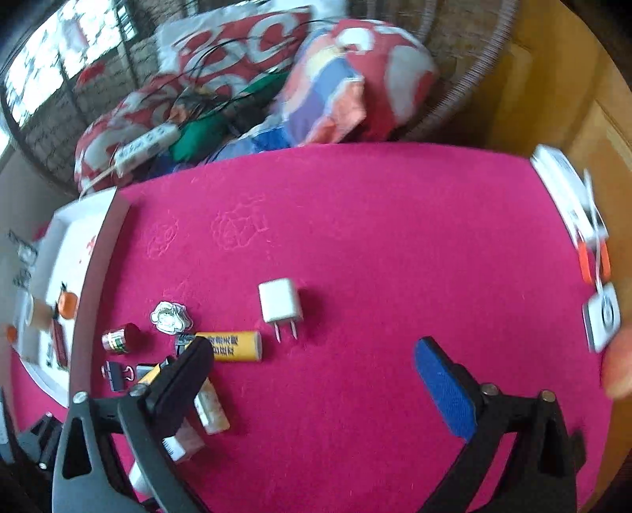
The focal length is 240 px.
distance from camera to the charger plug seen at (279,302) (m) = 0.17
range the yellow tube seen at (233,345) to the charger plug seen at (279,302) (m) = 0.05
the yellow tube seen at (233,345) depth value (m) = 0.17
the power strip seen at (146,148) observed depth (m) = 0.30
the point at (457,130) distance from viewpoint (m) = 0.42
